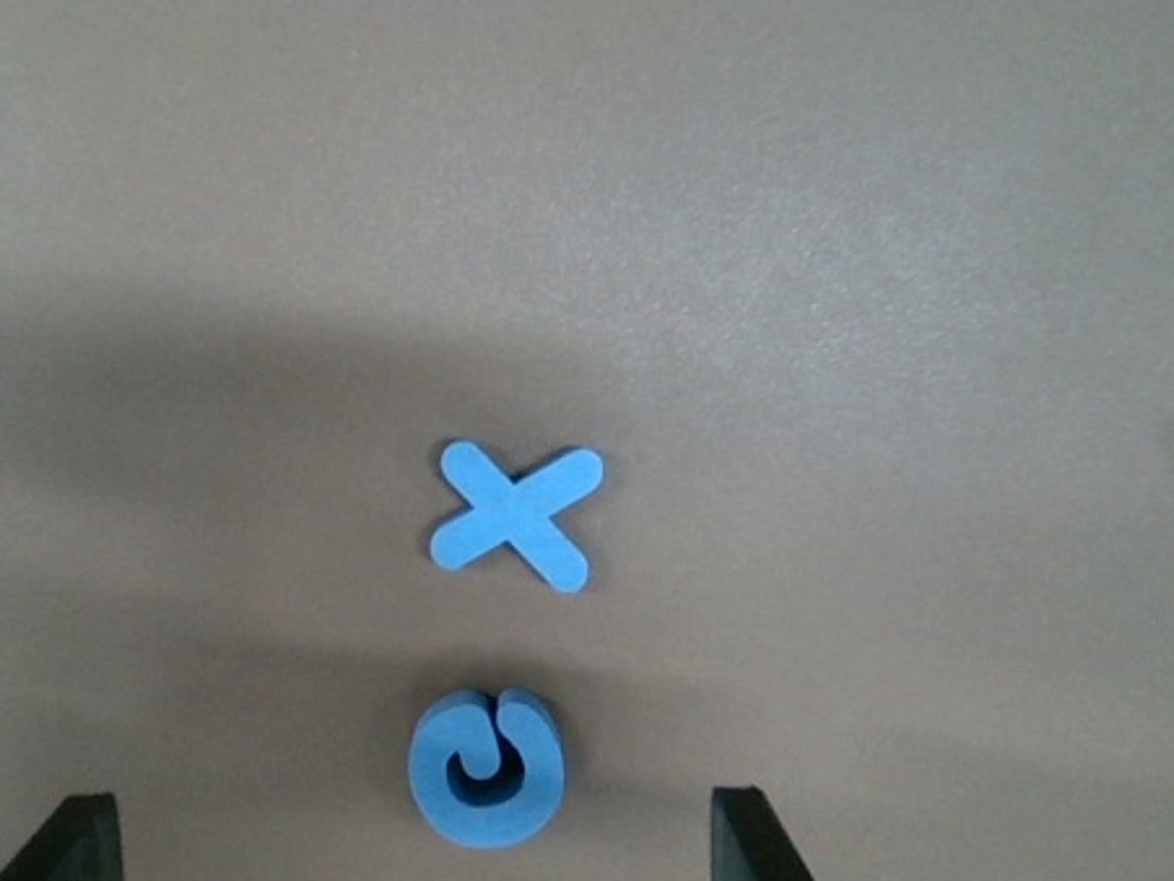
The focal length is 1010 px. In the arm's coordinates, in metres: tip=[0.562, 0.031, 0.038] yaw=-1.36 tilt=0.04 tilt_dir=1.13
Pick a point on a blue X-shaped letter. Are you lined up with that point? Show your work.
Blue X-shaped letter: at (510, 513)
Spot straight below the gripper: (432, 722)
Offset right in the picture ≈ 0.016 m
Offset up in the picture ≈ 0.043 m
Picture right, in the arm's axes = (cos(yaw), sin(yaw)) = (cos(-1.36), sin(-1.36)) = (0.209, -0.978)
Picture up, in the arm's axes = (-sin(yaw), cos(yaw)) = (0.978, 0.209)
Move = offset right · picture right + offset up · picture up = 0.016 · (0.209, -0.978) + 0.043 · (0.978, 0.209) = (0.045, -0.007) m
Goal = tip + move = (0.562, 0.031) + (0.045, -0.007) = (0.607, 0.024) m
Distance to move = √(0.045² + (-0.007)²) = 0.046 m
Lined up (within 0.02 m)? 0.046 ≥ 0.02, so no
